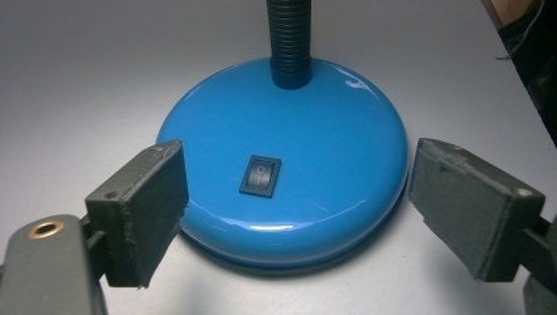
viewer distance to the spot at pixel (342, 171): 136 millimetres
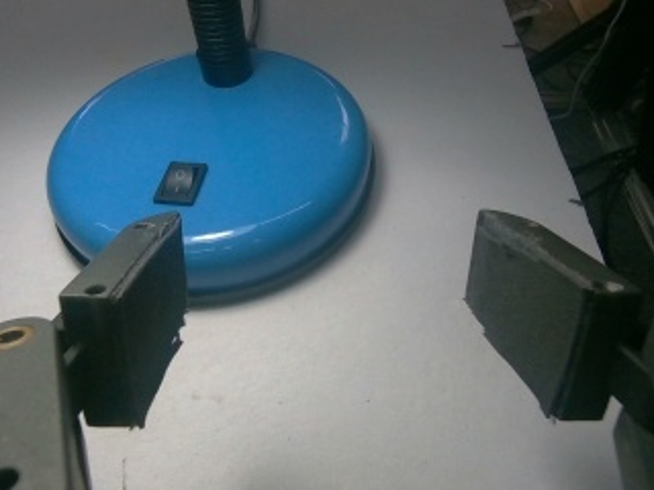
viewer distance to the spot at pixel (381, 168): 209 millimetres
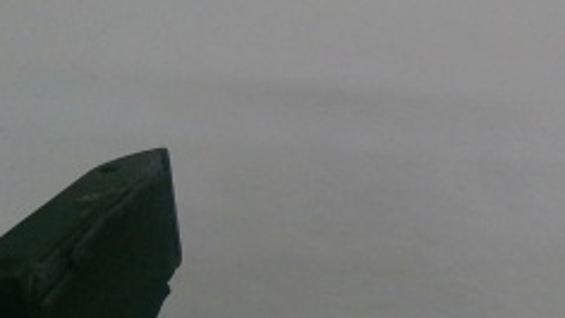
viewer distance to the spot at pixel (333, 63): 187 millimetres
